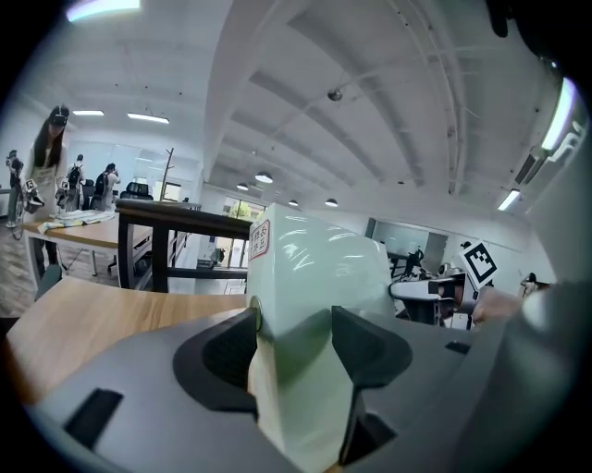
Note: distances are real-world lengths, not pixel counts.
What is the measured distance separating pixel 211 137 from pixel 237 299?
3.176m

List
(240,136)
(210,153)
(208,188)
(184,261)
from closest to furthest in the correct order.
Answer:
(184,261)
(210,153)
(240,136)
(208,188)

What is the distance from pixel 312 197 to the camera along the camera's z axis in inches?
323.39

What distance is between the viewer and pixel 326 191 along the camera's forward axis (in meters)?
7.482

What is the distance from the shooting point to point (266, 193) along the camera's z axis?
7.557 meters

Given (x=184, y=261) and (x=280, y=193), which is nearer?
(x=184, y=261)

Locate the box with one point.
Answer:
(314, 269)

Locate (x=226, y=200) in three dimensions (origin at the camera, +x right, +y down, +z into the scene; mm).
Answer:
(-3744, -2100, 7066)

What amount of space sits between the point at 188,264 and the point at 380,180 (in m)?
6.859

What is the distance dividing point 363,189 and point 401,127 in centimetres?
388.8

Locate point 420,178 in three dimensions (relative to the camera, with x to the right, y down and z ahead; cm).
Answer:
(420.3, -200.8, 356.9)

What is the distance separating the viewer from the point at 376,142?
10.122ft

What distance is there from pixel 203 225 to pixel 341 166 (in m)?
5.815

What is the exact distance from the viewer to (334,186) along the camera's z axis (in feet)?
23.047

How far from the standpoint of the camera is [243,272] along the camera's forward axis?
64.0 cm

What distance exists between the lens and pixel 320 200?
782.3 cm

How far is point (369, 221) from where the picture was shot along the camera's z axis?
5.890m

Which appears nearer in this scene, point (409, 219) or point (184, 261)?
point (184, 261)
